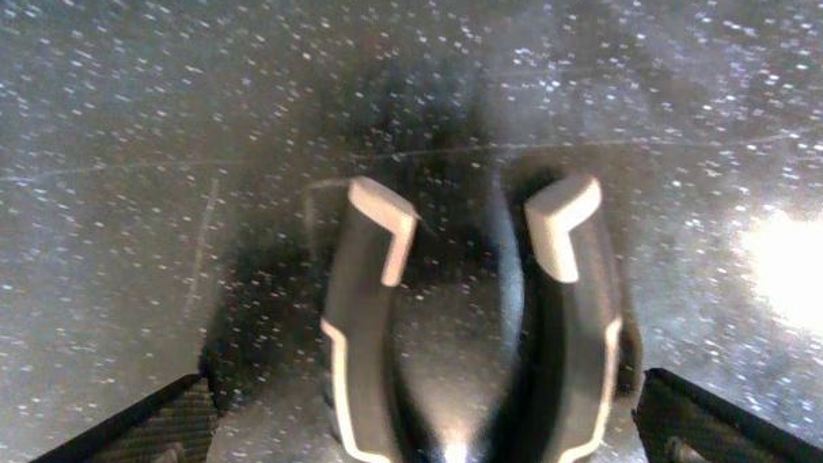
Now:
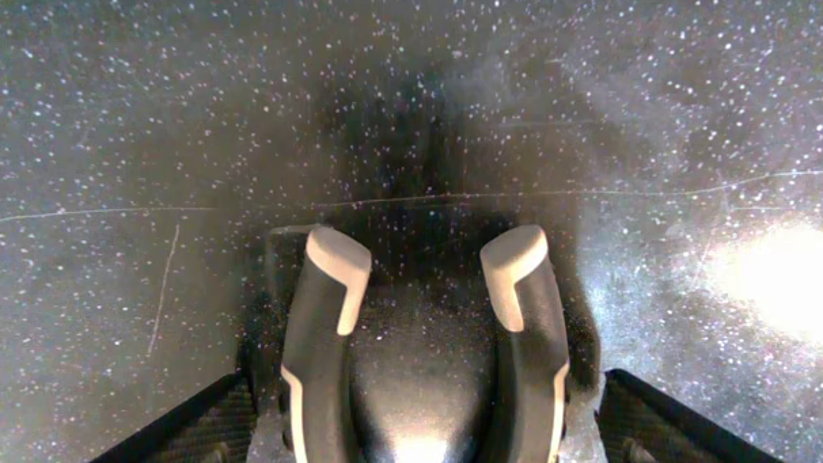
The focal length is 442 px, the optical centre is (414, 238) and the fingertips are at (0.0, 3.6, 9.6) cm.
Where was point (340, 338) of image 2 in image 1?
[385, 290]
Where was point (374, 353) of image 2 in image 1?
[414, 314]
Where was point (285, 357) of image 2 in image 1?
[328, 311]
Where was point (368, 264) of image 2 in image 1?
[414, 213]
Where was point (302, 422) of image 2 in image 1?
[345, 378]
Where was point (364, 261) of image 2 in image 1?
[410, 209]
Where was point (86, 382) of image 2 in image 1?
[124, 342]
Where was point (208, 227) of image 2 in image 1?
[246, 181]
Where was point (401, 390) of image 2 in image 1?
[441, 353]
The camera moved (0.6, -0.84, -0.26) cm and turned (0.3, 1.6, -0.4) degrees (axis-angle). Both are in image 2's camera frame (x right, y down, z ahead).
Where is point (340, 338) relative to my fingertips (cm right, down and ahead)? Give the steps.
Same point in image 1: (385, 290)
Lens distortion: small
With the camera's turn undone = (385, 290) rotated by (-0.3, -1.6, 0.4) degrees = (372, 292)
Shift in y = 292 - 338 = -46 px
Pixels from centre = 292 - 238 = 54 px
Depth = (focal length * move down - pixels from centre * move ahead) / shift = (442 * (-0.84) - 54 * (-0.26)) / (-46) = (-371.28 - (-14.04)) / (-46) = -357.24 / (-46) = 7.8 cm
Right of the camera = (x - centre x) * depth / focal length = (340 - 414) * 7.8 / 442 = -1.3 cm
Down from the camera = (y - centre y) * depth / focal length = (338 - 238) * 7.8 / 442 = 1.8 cm
From the fingertips = (right, down, depth) - fingertips = (-1.3, 1.8, 7.8) - (0.0, 3.6, 9.6) = (-1.3, -1.8, -1.8) cm
Is that point where the fingertips would close? no
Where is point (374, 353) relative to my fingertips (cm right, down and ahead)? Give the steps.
Same point in image 1: (414, 314)
Lens distortion: small
With the camera's turn undone = (414, 314) rotated by (-0.3, -1.6, 0.4) degrees = (401, 316)
Shift in y = 316 - 353 = -37 px
Pixels from centre = 316 - 238 = 78 px
Depth = (focal length * move down - pixels from centre * move ahead) / shift = (442 * (-0.84) - 78 * (-0.26)) / (-37) = (-371.28 - (-20.28)) / (-37) = -351 / (-37) = 9.5 cm
Right of the camera = (x - centre x) * depth / focal length = (374 - 414) * 9.5 / 442 = -0.9 cm
Down from the camera = (y - centre y) * depth / focal length = (353 - 238) * 9.5 / 442 = 2.5 cm
From the fingertips = (right, down, depth) - fingertips = (-0.9, 2.5, 9.5) - (0.0, 3.6, 9.6) = (-0.9, -1.1, -0.1) cm
Is that point where the fingertips would close? maybe
